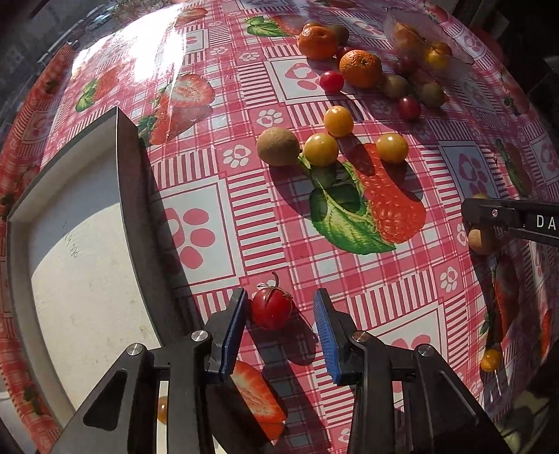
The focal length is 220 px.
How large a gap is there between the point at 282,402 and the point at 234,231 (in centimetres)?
11.6

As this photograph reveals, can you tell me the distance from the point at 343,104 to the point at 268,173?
9.0 cm

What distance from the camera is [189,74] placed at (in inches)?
6.61

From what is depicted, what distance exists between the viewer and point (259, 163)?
143 millimetres

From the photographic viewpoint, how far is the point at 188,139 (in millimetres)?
149

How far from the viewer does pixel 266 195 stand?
0.454 ft

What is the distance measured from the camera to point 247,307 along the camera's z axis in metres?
0.113

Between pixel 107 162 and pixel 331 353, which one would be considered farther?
pixel 107 162

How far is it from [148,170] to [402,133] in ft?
0.665

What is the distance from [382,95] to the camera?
16.1 centimetres

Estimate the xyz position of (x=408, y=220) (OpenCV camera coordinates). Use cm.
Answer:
(8.9, -0.6, 13.5)

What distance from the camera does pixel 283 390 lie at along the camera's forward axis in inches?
4.38

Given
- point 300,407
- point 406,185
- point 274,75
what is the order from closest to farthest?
point 300,407 → point 406,185 → point 274,75

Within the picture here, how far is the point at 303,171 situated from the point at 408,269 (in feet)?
0.314

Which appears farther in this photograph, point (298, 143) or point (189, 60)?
point (189, 60)

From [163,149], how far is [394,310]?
20.0 cm

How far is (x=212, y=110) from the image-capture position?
15.5cm

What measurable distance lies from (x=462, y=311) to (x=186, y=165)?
0.237 m

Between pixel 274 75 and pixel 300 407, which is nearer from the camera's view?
pixel 300 407

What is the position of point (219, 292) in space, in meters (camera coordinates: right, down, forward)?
(-0.036, 0.039, 0.126)

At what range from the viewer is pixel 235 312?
9.2 cm

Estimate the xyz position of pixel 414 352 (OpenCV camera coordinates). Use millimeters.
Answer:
(51, 47, 62)

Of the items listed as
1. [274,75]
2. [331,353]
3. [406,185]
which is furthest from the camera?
[274,75]
